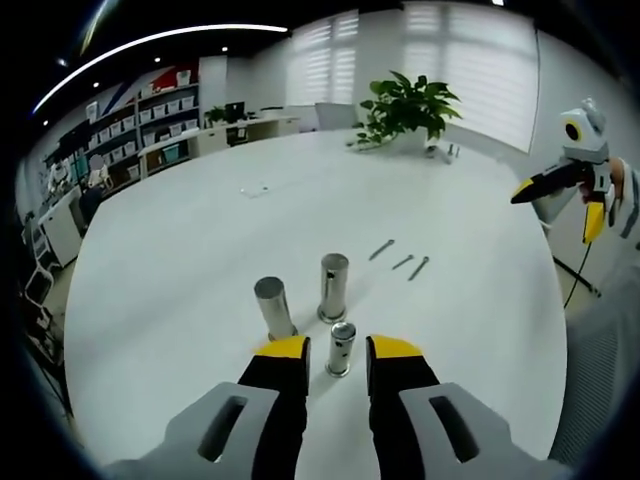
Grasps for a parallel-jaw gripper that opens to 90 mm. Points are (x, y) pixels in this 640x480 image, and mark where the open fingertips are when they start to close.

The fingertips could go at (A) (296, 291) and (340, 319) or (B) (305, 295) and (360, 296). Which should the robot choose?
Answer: B

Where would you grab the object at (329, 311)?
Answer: [[313, 276], [356, 300]]

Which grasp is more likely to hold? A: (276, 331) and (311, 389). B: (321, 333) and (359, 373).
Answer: B

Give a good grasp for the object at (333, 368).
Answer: [[313, 348], [367, 357]]

